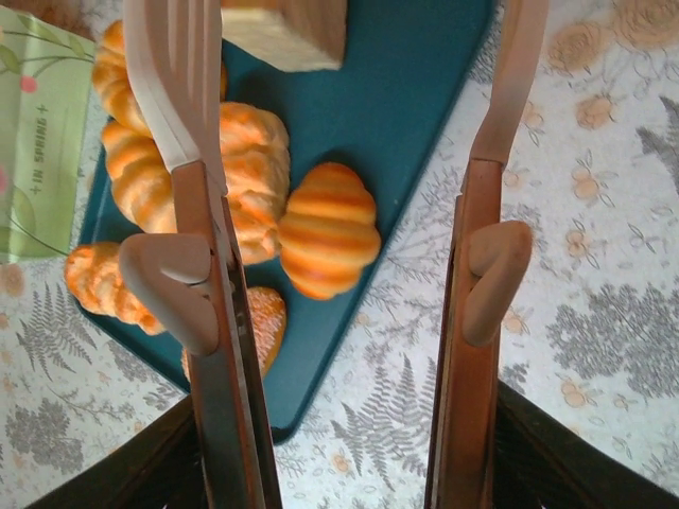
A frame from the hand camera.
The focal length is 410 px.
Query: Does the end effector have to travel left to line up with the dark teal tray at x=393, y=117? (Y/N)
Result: N
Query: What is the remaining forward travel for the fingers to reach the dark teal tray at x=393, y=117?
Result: Roughly 9 in.
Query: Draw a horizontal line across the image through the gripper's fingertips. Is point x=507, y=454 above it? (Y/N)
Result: N.
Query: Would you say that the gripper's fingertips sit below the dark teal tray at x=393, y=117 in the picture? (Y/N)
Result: Y.
